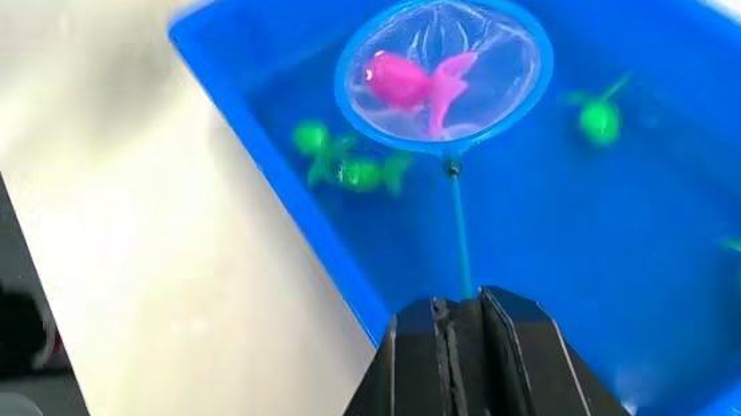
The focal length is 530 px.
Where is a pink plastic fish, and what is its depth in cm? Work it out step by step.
Position in the image: (416, 82)
Opposite edges: (379, 51), (457, 97)
Apparent size = √((457 − 379)² + (97 − 51)²) = 91 px
True size ≈ 3.2 cm
Depth = focal length × true size ÷ apparent size = 530 × 3.2 ÷ 91 = 18.6 cm
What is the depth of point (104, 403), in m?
0.24
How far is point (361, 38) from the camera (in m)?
0.19
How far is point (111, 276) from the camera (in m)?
0.27
